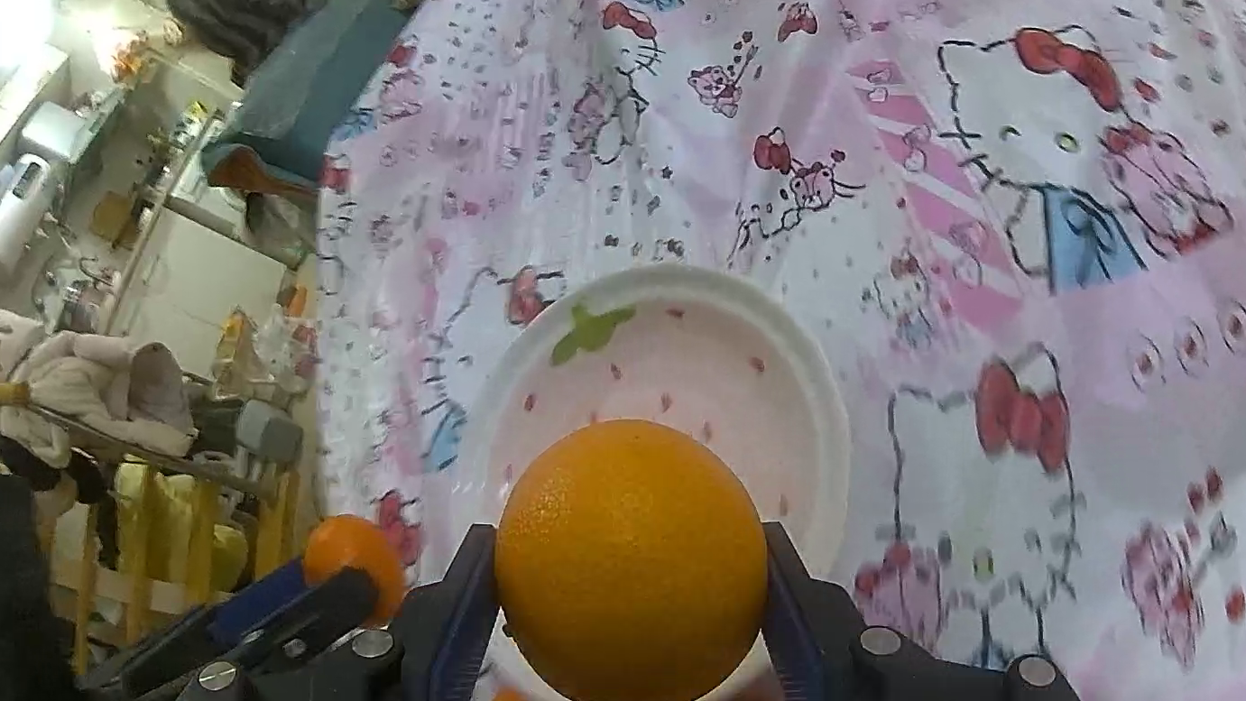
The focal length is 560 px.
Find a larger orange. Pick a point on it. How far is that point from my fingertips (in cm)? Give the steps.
Where the fingertips would meet: pixel (630, 548), depth ≈ 12.9 cm
Larger orange: pixel (631, 567), depth ≈ 9.2 cm
Forward = object depth − fingertip depth = 9.2 − 12.9 = -3.7 cm
Right of the fingertips ≈ 0.0 cm
Down from the fingertips ≈ -0.7 cm
Straight-line distance = √(forward² + right² + down²) = √((-3.7)² + 0.0² + (-0.7)²) = 3.8 cm
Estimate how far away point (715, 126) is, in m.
0.279
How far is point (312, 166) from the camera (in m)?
0.440
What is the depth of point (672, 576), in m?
0.092
